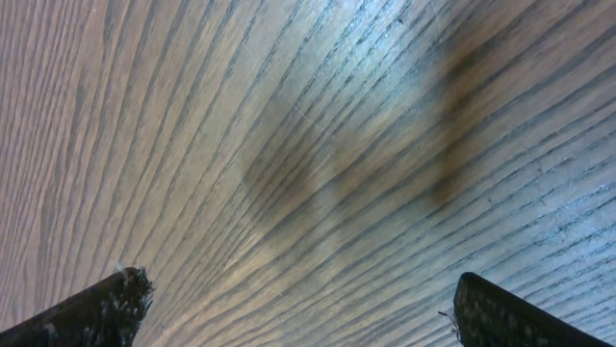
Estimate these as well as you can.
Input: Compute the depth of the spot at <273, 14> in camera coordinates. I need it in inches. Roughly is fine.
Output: 4in
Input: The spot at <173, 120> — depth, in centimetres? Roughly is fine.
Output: 15cm
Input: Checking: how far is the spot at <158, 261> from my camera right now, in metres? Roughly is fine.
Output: 0.19m
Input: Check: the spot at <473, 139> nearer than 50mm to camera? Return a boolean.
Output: False
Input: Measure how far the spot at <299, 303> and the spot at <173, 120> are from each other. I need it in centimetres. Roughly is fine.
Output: 11cm
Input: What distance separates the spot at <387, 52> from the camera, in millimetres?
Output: 106mm
